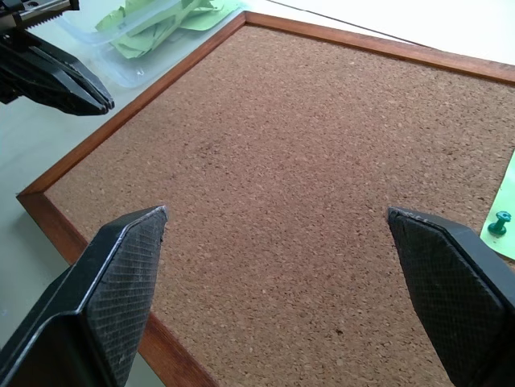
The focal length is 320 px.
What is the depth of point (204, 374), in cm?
15.3
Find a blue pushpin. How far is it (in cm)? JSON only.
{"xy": [496, 229], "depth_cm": 16.2}
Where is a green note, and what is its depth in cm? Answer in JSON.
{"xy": [503, 245], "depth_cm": 15.8}
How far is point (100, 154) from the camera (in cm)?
26.9
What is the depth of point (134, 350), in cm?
7.3
